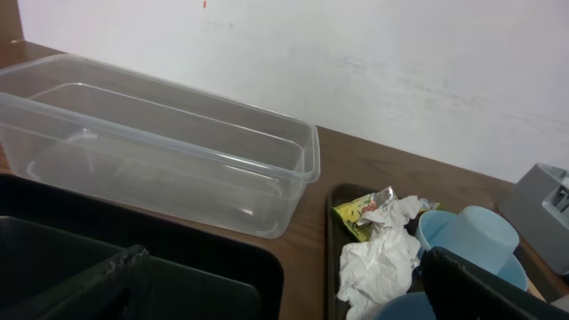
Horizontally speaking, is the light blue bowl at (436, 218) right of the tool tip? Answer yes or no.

Yes

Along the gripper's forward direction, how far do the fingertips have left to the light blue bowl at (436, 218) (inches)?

8in

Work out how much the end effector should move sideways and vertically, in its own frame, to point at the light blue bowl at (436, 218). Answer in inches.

Right 7in, then down 6in

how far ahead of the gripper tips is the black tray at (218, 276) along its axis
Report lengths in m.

0.12m

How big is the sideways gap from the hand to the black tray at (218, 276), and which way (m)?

Left 0.06m

